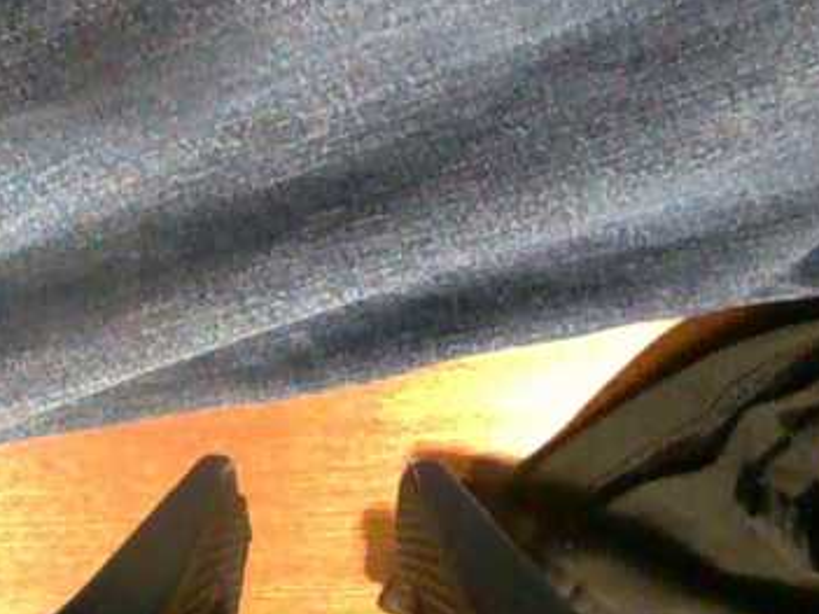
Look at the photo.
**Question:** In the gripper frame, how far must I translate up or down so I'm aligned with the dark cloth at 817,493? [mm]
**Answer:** 64 millimeters down

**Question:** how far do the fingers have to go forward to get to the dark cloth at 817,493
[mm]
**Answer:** about 66 millimeters

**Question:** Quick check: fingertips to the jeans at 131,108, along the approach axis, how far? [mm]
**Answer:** about 70 millimeters

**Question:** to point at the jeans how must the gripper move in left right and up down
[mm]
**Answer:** 37 millimeters to the left, then 30 millimeters up

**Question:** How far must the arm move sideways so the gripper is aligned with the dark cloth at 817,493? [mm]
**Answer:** 120 millimeters to the right

